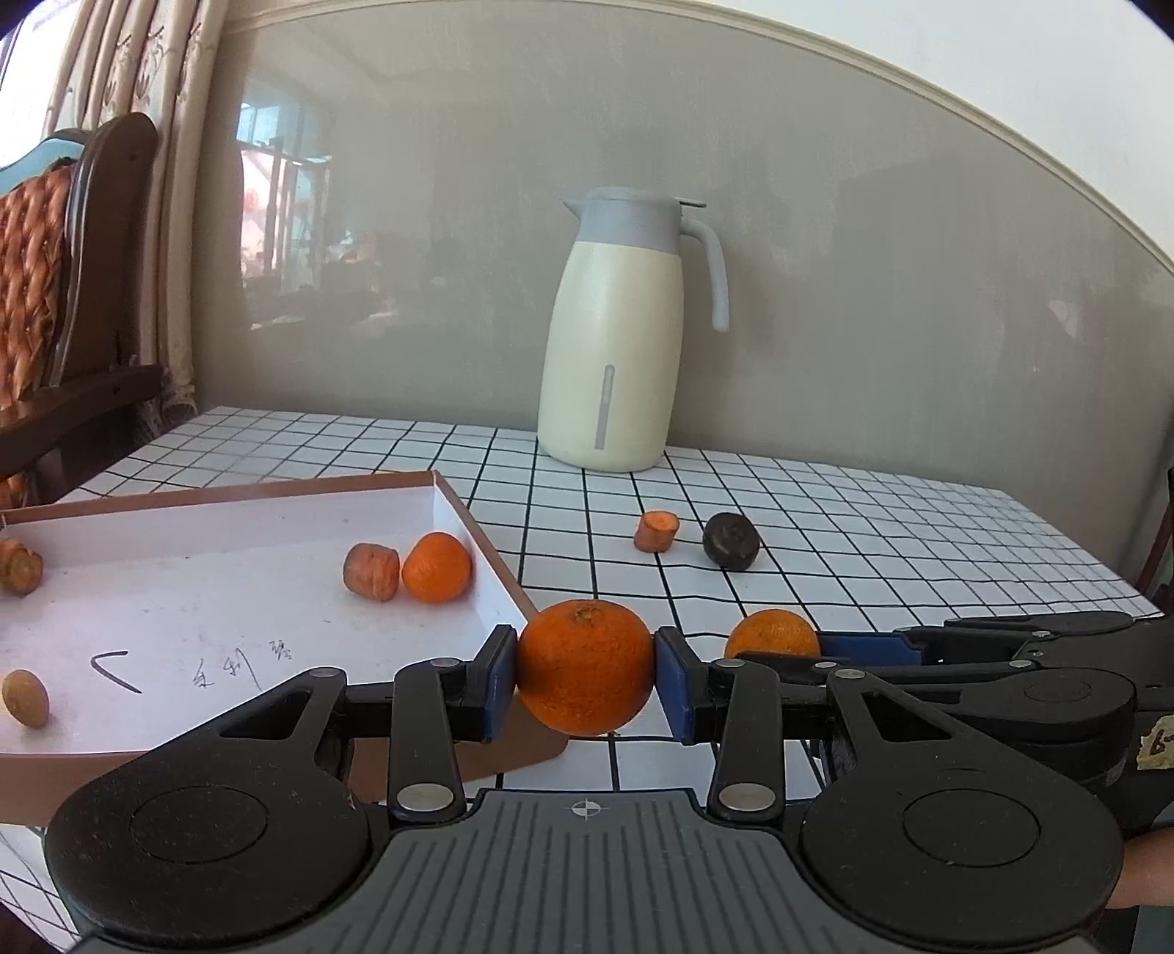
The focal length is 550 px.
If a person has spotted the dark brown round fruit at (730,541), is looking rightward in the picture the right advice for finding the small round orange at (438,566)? No
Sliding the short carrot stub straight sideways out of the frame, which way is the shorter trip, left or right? Left
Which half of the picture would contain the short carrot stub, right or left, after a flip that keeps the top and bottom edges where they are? Right
